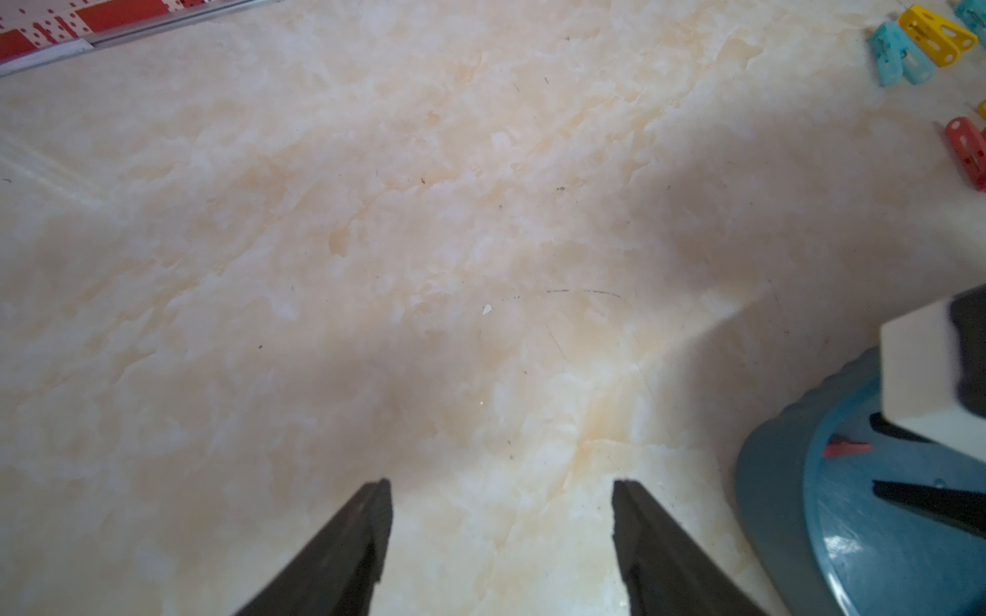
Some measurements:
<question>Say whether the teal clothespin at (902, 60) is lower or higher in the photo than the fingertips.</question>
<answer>higher</answer>
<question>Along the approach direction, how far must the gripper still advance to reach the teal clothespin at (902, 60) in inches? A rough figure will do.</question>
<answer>11</answer>
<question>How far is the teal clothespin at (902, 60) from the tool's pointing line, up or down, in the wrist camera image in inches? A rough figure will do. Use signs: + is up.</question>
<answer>+5</answer>
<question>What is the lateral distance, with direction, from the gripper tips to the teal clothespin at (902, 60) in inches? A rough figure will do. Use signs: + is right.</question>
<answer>+13</answer>
